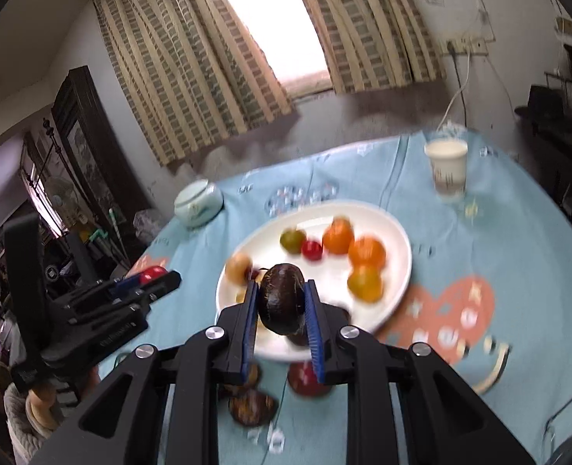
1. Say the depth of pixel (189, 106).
105.7 centimeters
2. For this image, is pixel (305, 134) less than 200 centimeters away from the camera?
yes
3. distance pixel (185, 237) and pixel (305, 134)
76.3 centimeters
